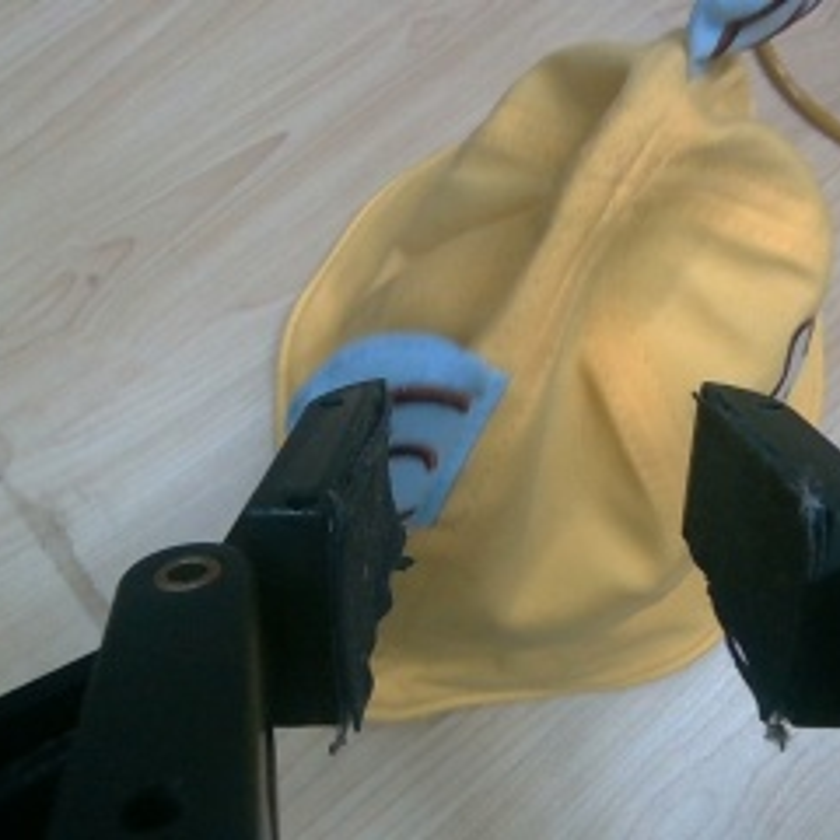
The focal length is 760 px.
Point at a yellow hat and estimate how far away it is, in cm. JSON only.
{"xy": [579, 271], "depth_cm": 16.5}
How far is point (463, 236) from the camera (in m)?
0.196
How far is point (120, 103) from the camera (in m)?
0.304
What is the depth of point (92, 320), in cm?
27.9
